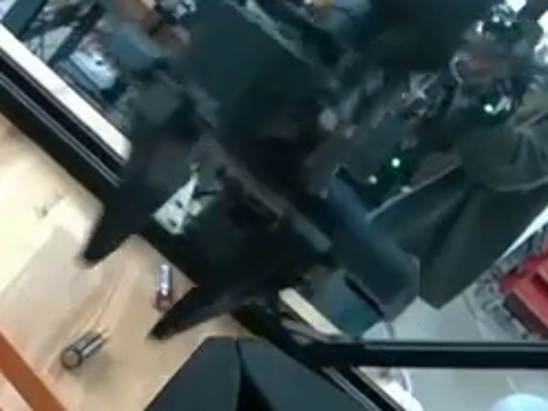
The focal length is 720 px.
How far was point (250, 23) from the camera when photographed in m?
0.256

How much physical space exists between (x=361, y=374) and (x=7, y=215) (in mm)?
414

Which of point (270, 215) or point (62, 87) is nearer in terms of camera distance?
point (270, 215)

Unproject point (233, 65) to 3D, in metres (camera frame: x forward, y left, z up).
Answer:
(0.263, 0.016, 0.050)

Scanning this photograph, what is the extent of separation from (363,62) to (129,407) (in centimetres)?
26.2

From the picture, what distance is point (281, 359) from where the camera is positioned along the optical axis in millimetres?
98

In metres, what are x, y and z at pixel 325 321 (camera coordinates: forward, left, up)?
(0.817, -0.056, -0.132)

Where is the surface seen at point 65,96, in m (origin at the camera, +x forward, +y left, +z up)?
(0.748, 0.223, 0.116)

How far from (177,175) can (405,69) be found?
0.108m

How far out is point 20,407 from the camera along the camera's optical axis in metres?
0.303

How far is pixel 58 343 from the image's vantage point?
42.9 centimetres

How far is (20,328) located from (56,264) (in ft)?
0.298

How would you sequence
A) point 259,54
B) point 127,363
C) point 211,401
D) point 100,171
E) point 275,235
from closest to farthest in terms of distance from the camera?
point 211,401 → point 259,54 → point 275,235 → point 127,363 → point 100,171

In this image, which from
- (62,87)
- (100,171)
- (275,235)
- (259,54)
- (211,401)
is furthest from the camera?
(62,87)

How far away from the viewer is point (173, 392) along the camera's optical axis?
0.271ft

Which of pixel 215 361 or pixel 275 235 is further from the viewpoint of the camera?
pixel 275 235

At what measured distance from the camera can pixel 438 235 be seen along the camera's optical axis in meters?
1.906

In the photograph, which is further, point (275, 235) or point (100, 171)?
point (100, 171)

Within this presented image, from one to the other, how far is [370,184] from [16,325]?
1543mm

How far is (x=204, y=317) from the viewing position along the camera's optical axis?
304mm

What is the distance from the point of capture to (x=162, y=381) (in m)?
0.491

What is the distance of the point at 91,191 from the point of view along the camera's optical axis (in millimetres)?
629

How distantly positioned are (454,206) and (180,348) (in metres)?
1.435
